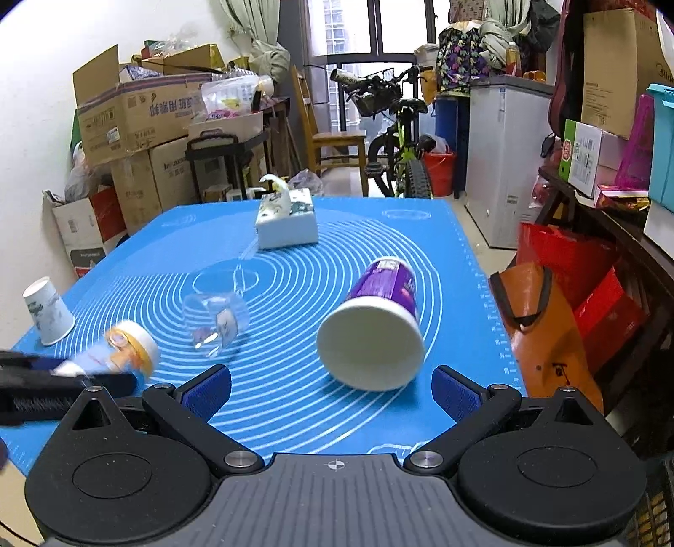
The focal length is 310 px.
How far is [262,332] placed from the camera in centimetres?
32.7

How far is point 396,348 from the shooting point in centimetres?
22.8

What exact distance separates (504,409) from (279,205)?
18.14 inches

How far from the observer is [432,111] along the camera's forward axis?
2.060m

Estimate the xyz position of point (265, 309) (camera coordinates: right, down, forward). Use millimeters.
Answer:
(-82, 15, 360)

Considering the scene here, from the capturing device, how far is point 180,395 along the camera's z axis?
9.2cm

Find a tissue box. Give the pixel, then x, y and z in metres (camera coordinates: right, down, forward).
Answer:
[289,223], at (-0.070, -0.109, 0.463)

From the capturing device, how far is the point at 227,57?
1.504 m

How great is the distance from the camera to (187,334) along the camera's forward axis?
33.0cm

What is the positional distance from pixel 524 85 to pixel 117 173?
160.9cm

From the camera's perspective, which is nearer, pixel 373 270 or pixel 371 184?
pixel 373 270

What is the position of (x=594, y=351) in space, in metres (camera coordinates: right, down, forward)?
(0.679, 0.145, 0.614)

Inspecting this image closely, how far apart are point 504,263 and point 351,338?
4.399ft

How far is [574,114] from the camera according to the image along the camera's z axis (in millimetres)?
749

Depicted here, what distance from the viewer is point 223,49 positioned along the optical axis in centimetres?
145.1

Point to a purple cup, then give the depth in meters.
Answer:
(374, 324), 0.224 meters

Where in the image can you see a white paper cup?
(49,312)

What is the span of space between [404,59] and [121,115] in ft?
8.870

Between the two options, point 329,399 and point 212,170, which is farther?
point 212,170

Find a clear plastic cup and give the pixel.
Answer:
(215, 322)

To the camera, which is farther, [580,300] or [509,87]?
[509,87]
